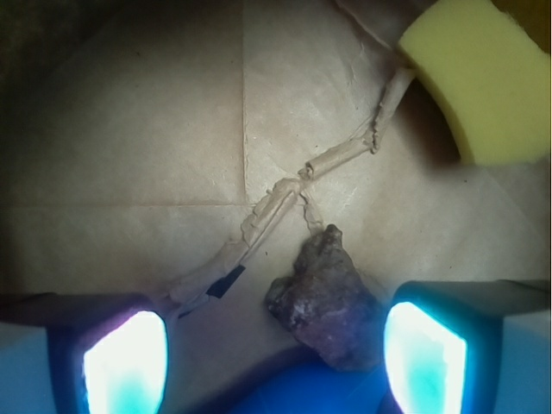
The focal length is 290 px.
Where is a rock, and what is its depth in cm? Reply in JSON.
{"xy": [323, 304], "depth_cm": 7.7}
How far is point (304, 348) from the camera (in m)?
0.095
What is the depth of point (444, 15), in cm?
7.6
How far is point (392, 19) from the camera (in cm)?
9.7
